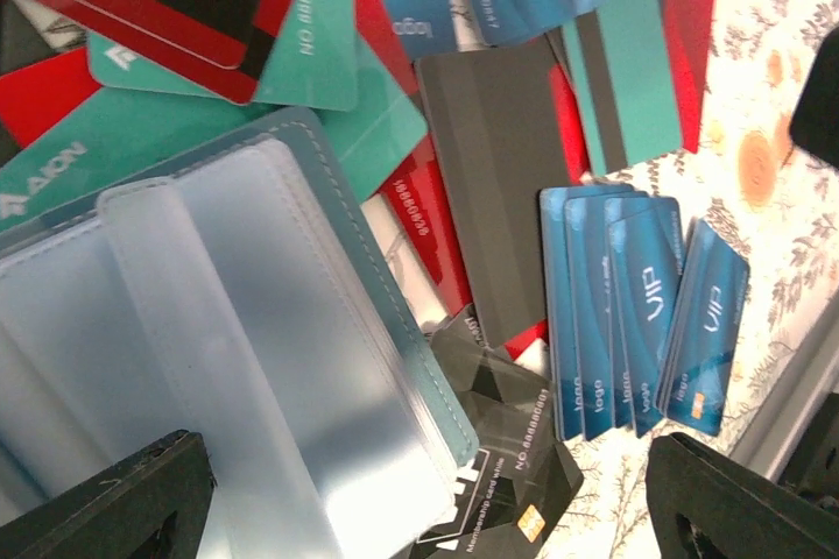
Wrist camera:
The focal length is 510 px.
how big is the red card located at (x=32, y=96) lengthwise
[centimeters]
2

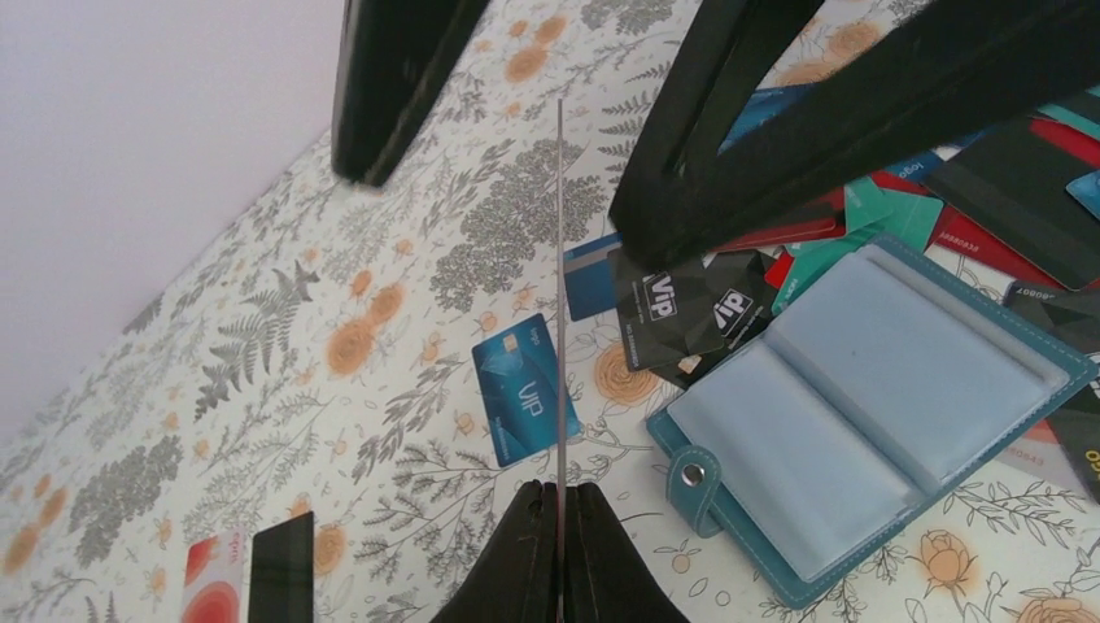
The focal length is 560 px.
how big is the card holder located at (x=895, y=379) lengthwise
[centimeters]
17

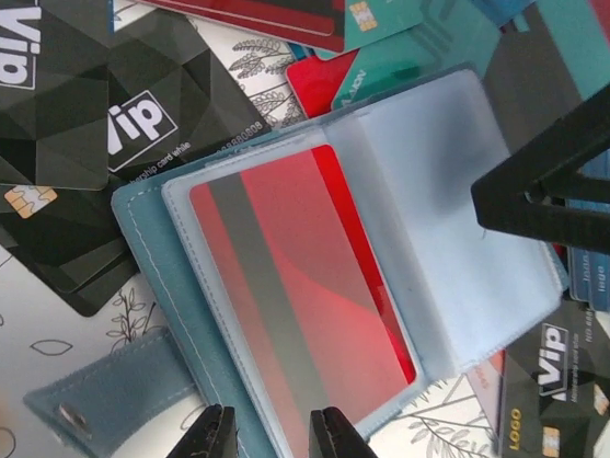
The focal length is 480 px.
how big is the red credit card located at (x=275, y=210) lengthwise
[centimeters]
8

